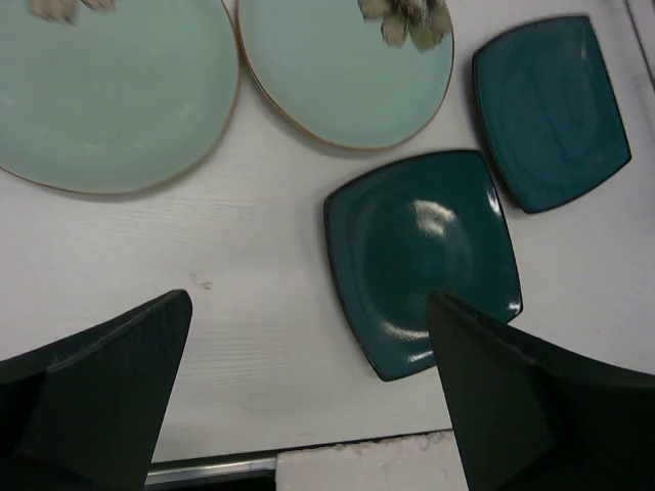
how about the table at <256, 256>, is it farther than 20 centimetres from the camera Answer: Yes
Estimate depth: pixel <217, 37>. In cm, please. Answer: 29.6 centimetres
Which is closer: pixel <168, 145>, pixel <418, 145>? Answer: Pixel <168, 145>
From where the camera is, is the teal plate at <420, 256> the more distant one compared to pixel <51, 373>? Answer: Yes
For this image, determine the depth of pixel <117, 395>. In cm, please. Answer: 9.6 centimetres
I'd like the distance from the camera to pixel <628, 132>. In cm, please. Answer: 44.9 centimetres
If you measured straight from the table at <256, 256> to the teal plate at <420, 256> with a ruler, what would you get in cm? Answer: 14.1 centimetres
